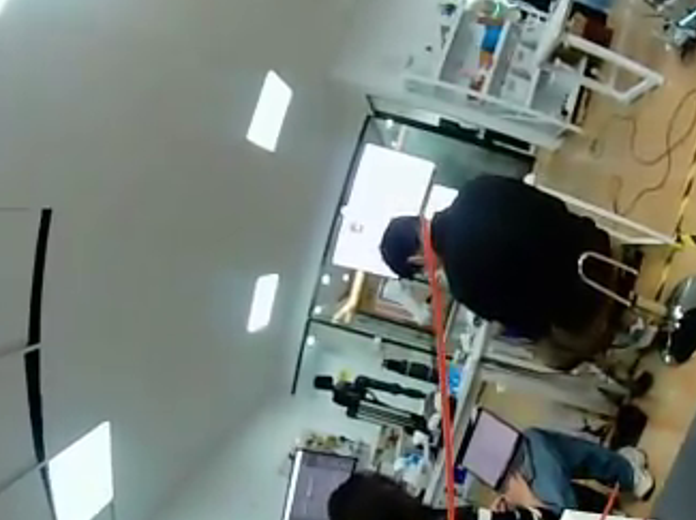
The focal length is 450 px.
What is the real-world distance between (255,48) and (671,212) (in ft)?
9.228

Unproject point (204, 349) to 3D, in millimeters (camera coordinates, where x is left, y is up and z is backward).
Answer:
(1250, -707, -3692)

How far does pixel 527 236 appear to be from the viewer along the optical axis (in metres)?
1.296

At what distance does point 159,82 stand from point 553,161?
394.8 cm

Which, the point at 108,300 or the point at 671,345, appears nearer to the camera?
the point at 671,345

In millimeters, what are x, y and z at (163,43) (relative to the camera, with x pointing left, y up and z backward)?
(1014, 1161, -2052)

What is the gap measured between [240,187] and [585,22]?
347.3 cm

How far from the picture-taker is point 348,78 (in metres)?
4.530

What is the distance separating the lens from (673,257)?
161.2 centimetres

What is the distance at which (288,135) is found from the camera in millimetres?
4076

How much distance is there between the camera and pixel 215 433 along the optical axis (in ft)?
13.778

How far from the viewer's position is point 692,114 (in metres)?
1.706

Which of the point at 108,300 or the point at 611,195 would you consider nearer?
the point at 108,300

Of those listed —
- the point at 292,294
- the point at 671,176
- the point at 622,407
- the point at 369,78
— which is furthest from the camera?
the point at 292,294

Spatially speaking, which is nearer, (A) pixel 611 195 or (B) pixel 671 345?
(B) pixel 671 345

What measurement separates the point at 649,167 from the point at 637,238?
1.743 feet

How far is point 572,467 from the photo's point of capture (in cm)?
126.0

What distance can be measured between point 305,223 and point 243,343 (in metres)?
1.557

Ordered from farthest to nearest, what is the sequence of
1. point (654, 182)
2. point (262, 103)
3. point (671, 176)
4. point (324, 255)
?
point (324, 255) > point (262, 103) > point (654, 182) > point (671, 176)

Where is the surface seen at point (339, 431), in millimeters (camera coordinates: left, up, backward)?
(156, -2119, -5387)

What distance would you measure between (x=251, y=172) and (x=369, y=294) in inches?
107.56

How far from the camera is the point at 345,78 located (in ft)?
14.875

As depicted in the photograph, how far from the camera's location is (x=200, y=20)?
2.245 m
